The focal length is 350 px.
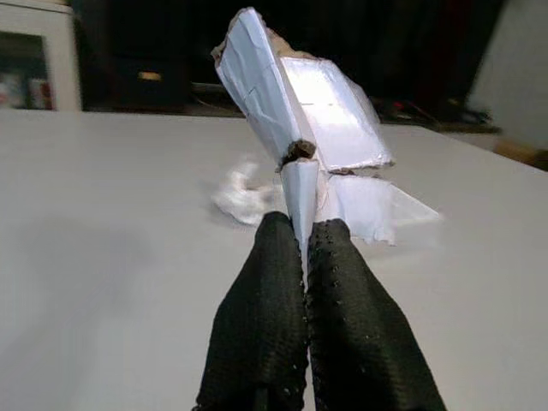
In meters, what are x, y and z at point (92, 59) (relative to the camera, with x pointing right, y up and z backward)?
(-0.479, 0.370, -0.919)

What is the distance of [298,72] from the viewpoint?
14.1cm

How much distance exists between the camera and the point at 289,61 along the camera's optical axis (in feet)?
0.46

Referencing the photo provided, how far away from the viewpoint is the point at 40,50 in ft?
2.83

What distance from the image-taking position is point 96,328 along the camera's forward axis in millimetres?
212

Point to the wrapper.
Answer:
[300, 103]

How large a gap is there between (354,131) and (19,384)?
0.20m

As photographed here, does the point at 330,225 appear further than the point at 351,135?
No

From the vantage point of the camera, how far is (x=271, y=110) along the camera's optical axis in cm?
11.1

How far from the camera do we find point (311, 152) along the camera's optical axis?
0.342 feet

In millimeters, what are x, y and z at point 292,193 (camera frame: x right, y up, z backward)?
(5, 2, -95)

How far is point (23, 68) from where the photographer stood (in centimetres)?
89.1

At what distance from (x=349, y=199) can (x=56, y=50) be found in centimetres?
100.8

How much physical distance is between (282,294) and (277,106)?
0.215ft

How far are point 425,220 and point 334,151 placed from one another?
0.28 metres

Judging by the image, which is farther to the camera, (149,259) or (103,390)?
(149,259)

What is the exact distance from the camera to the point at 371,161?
0.441 ft

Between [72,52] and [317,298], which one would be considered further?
[72,52]
